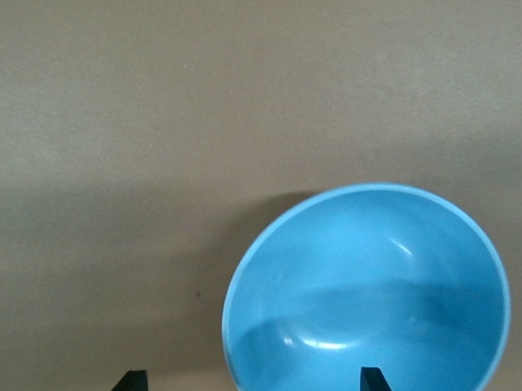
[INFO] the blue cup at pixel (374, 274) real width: 131 mm
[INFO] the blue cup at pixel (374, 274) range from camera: 221 mm
